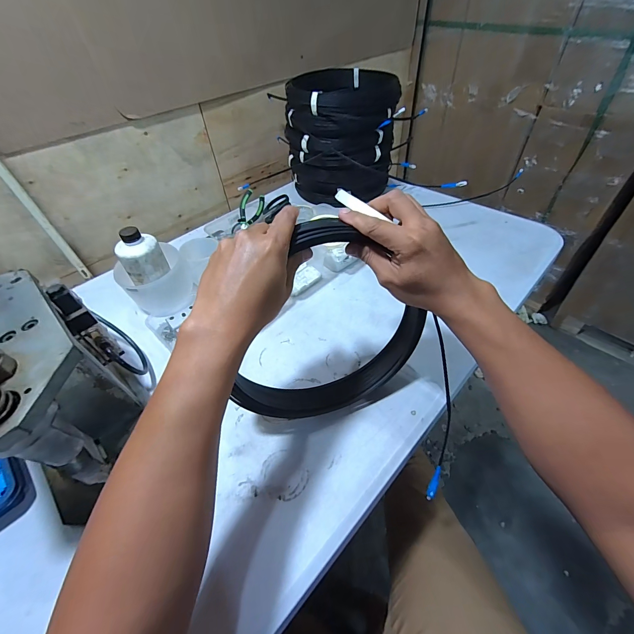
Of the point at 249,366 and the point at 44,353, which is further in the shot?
the point at 249,366

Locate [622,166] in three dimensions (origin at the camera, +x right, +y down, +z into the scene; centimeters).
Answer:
(96.3, -47.4, 94.9)

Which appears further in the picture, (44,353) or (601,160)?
(601,160)

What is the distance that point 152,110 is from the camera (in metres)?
0.730

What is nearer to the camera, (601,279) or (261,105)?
(261,105)

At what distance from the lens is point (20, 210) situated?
63.4 centimetres

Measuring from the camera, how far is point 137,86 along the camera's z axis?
0.684 m

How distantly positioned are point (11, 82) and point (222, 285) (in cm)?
68.1

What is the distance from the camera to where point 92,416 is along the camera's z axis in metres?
0.386

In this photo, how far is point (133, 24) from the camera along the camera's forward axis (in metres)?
0.624

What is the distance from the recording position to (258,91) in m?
0.865

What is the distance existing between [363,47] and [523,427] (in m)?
1.294

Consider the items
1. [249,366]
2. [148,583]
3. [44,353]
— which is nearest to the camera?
[148,583]

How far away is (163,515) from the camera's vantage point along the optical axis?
0.662 ft

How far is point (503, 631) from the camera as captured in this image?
1.293ft

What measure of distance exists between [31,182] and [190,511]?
794 mm

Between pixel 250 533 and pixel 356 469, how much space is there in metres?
0.147

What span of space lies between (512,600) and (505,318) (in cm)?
99.9

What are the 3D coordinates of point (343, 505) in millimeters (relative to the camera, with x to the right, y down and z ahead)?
(32, 231, 367)

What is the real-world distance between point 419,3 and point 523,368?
1465mm

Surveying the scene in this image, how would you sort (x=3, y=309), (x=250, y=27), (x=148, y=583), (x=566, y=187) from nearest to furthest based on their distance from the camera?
1. (x=148, y=583)
2. (x=3, y=309)
3. (x=250, y=27)
4. (x=566, y=187)

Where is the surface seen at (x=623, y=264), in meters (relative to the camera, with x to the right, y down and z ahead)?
(1.085, -0.186, 1.066)

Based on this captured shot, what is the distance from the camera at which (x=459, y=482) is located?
1.005 meters
